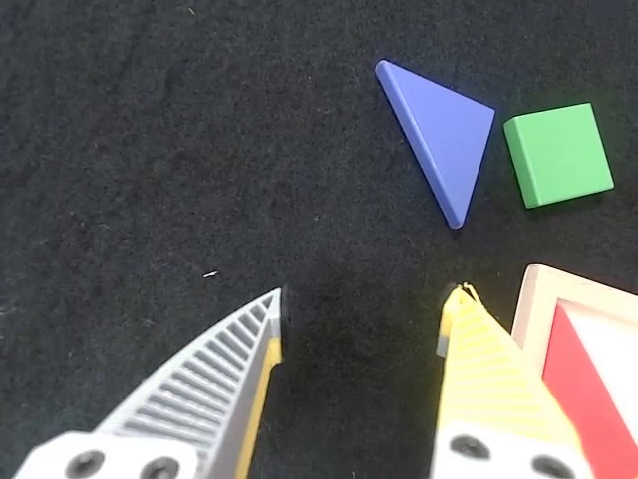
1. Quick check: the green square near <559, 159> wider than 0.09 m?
no
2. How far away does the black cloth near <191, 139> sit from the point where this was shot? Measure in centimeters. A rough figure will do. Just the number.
15
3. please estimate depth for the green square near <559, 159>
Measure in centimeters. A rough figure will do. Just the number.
17
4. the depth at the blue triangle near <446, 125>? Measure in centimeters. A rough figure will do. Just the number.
17
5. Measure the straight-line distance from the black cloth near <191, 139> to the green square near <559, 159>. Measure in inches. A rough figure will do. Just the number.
5
